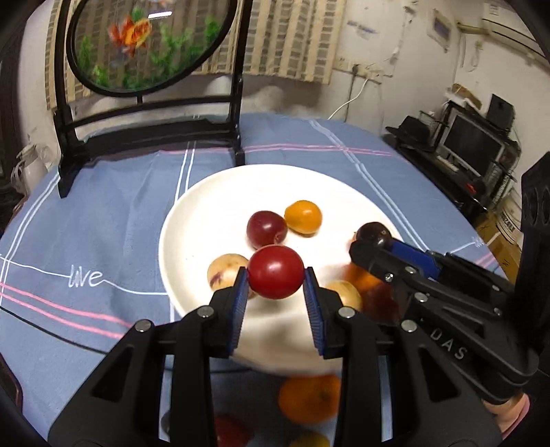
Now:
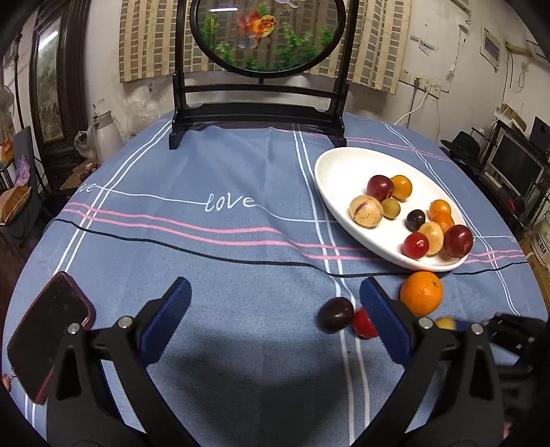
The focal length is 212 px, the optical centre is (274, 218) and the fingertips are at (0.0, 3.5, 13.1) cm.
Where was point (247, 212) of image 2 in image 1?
[93, 292]
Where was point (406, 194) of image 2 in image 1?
[313, 227]
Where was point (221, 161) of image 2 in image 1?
[91, 214]
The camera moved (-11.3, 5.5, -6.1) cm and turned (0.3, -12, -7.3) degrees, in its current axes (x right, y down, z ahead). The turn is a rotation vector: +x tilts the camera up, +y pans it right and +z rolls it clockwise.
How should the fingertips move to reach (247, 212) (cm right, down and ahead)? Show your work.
In image 1: (93, 292)
Lens distortion: too large to triangulate
Depth by eye ≈ 22.4 cm
Right of the camera = (x - centre x) · depth / focal length = (247 - 274) · 22.4 / 212 = -2.9 cm
Down from the camera = (y - centre y) · depth / focal length = (212 - 218) · 22.4 / 212 = -0.6 cm
From the fingertips = (right, down, depth) - fingertips = (-2.9, -0.6, 22.4) - (0.0, 3.5, 13.1) = (-2.9, -4.1, 9.3) cm
If I closed now, would that point be between the fingertips? no
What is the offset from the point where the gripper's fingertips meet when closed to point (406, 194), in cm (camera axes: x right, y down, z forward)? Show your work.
In image 1: (313, 227)
Lens distortion: too large to triangulate
Depth by eye ≈ 27.0 cm
Right of the camera ≈ 19.6 cm
Down from the camera ≈ -3.5 cm
From the fingertips = (right, down, depth) - fingertips = (19.6, -3.5, 27.0) - (0.0, 3.5, 13.1) = (19.6, -7.0, 13.9) cm
If I closed now, would that point be between the fingertips? no
